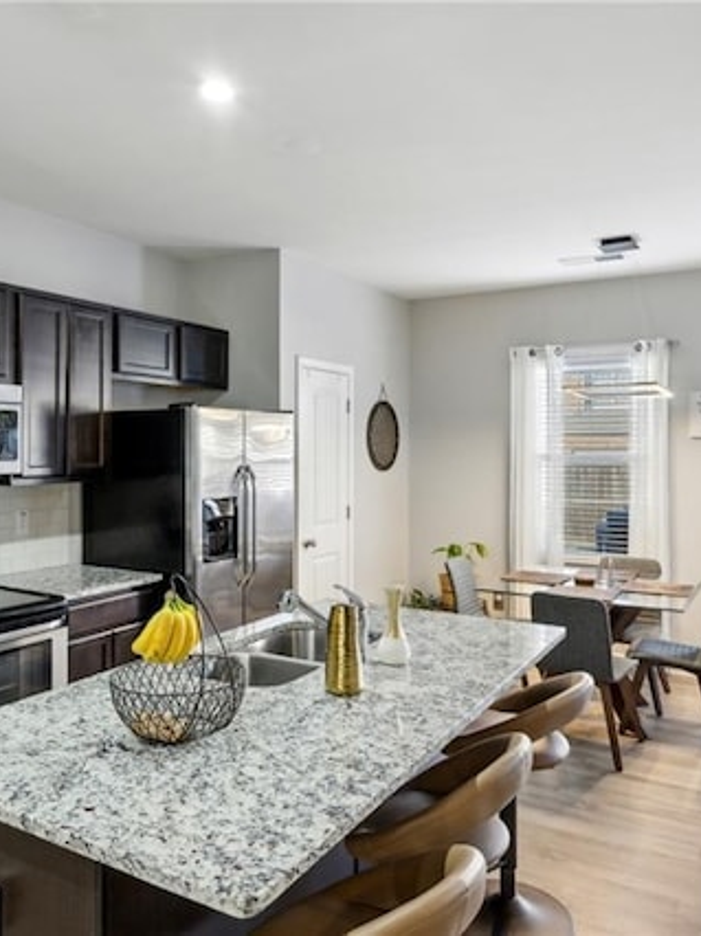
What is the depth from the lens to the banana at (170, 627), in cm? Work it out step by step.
Edges: (191, 603), (150, 663)
Physical size across the line of sight ≈ 15.4 cm
Size in the image = √((191 − 150)² + (663 − 603)²) = 73 px
Focal length ≈ 780 px
Distance = focal length × physical size ÷ size in the image = 780 × 15.4 ÷ 73 = 164.5 cm
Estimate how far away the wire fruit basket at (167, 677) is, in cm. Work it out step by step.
Edges: (207, 609), (129, 731)
Physical size across the line of sight ≈ 31.0 cm
Size in the image = √((207 − 129)² + (731 − 609)²) = 145 px
Distance = focal length × physical size ÷ size in the image = 780 × 31.0 ÷ 145 = 166.8 cm
